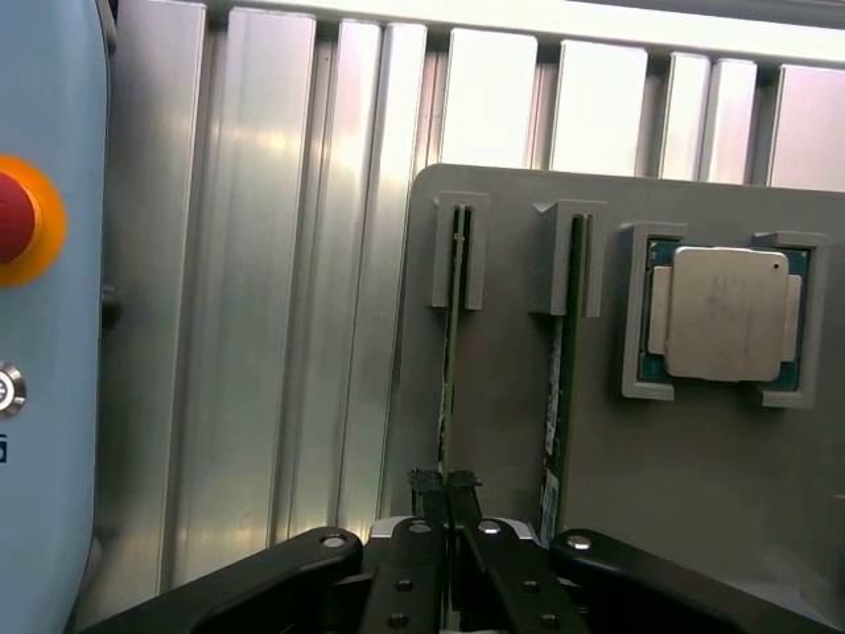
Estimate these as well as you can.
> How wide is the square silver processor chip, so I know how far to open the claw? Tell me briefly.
The square silver processor chip: about 0.039 metres.
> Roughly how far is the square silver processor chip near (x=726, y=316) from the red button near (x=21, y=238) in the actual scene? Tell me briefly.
Looks like 0.212 metres.
